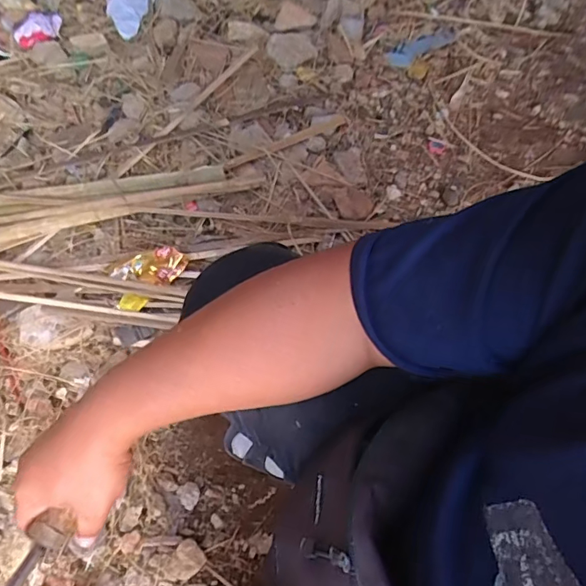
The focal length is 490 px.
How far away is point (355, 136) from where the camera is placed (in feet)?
3.271

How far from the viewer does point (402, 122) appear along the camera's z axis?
1.033 metres

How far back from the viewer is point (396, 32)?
113.0cm

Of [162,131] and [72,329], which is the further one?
[162,131]

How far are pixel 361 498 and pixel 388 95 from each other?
0.946 m

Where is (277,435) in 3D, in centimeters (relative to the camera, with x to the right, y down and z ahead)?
(-1.3, 12.8, 43.4)

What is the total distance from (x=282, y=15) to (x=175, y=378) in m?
1.005

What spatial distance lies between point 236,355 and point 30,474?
18.2 centimetres

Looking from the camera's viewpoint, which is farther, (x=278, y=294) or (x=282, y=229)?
(x=282, y=229)

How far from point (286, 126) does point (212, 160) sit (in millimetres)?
170

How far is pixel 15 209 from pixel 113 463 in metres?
0.696

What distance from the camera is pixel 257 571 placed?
71.0 centimetres

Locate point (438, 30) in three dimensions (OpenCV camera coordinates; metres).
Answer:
(0.335, -0.604, 1.133)

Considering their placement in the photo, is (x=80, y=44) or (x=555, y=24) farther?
(x=555, y=24)

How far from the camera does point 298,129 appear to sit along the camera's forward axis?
3.275ft

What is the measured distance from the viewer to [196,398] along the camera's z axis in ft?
1.181

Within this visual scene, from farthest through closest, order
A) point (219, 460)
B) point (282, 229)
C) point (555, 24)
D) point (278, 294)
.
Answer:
point (555, 24) → point (282, 229) → point (219, 460) → point (278, 294)

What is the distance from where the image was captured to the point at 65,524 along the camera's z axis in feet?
1.256

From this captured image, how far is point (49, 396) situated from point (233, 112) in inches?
25.14

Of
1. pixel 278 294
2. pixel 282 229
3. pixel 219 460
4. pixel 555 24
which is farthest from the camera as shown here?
pixel 555 24

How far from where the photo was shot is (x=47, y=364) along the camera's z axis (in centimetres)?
81.5

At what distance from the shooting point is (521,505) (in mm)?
253

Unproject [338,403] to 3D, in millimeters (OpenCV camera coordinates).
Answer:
(40, 96, 423)
